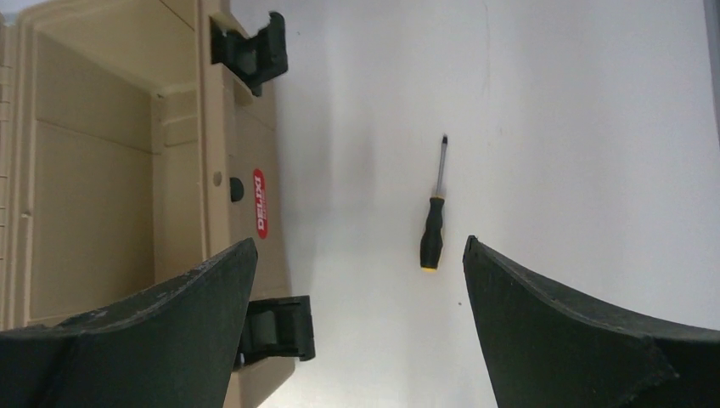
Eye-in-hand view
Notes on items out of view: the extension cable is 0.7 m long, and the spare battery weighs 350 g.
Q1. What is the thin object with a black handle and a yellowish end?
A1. It is a screwdriver.

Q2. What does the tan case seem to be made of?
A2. It seems to be made of hard plastic.

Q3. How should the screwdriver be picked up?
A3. Grip it around the thick handle and keep the tip pointed away from people.

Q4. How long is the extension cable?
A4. 0.7 m

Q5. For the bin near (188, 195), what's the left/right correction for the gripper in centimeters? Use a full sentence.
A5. The lateral shift required before the jaws line up with the bin near (188, 195) is 24.0 centimeters left.

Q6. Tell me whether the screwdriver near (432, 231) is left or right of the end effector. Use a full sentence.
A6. The lateral correction needed for the screwdriver near (432, 231) is to the right.

